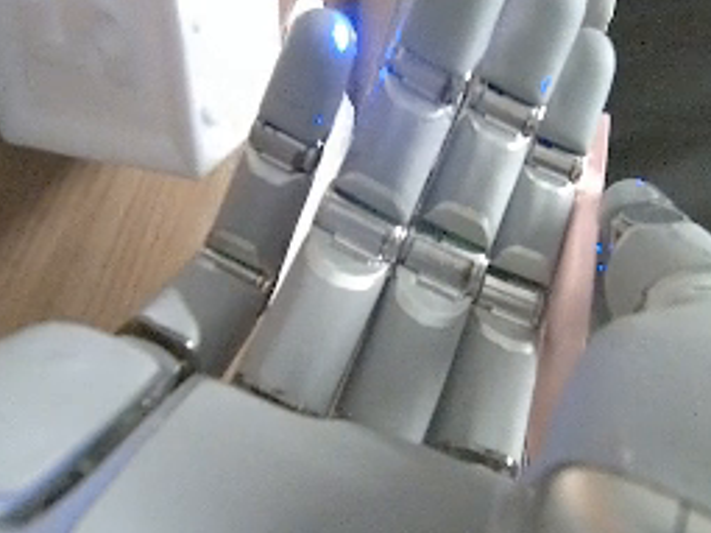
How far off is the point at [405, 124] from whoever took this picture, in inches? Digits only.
4.1

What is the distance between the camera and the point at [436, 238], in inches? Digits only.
4.2

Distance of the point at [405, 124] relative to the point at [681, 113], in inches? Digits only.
29.9

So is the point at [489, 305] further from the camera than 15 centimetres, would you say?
no

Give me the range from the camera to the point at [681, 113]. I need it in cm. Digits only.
73.4

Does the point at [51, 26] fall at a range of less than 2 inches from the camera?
no

